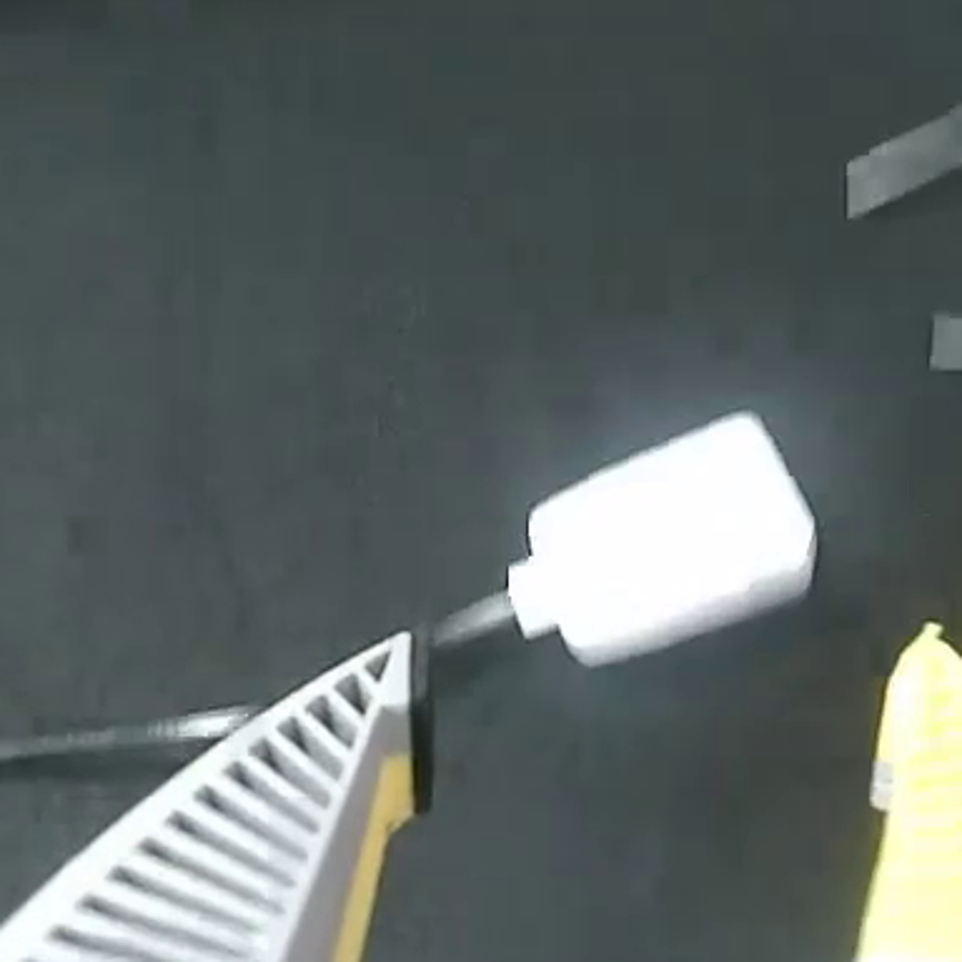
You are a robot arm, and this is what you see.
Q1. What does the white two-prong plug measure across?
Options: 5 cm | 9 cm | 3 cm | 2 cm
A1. 3 cm

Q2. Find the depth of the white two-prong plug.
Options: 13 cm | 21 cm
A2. 21 cm

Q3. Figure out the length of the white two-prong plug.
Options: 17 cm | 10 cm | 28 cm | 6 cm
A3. 6 cm

